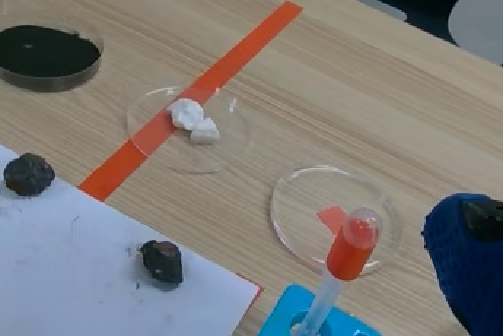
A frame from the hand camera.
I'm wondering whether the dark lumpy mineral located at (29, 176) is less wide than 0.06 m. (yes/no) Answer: yes
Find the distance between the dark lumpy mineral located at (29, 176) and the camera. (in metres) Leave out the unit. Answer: 0.342
